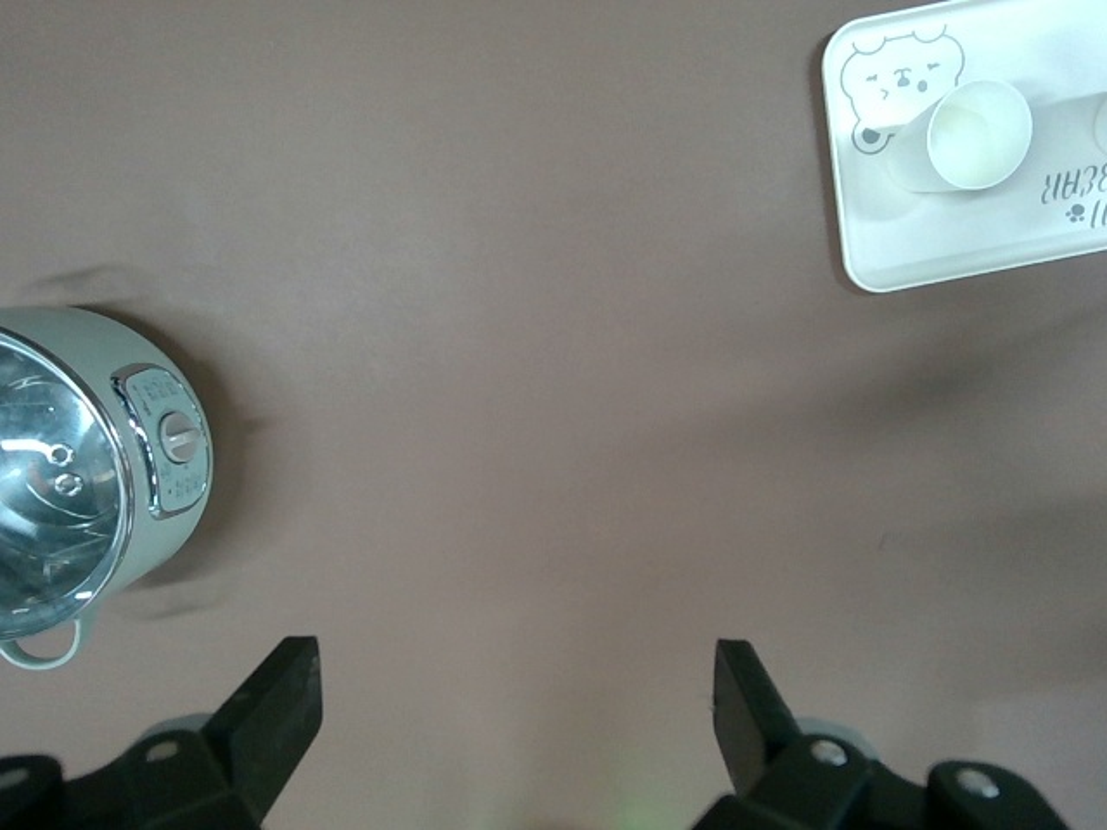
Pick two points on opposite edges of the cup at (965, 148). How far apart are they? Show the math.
True span ≈ 7.9 cm
Edge pixels: (932, 104), (994, 186)
Span in pixels = √((994 − 932)² + (186 − 104)²) = 103 px
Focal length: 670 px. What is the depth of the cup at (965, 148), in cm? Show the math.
Depth = focal length × true span ÷ span in pixels = 670 × 7.9 ÷ 103 = 51.4 cm
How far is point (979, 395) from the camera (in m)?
0.607
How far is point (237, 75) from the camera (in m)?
0.552
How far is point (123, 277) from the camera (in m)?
0.582
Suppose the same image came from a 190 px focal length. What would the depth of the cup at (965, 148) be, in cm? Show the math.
Depth = focal length × true span ÷ span in pixels = 190 × 7.9 ÷ 103 = 14.6 cm
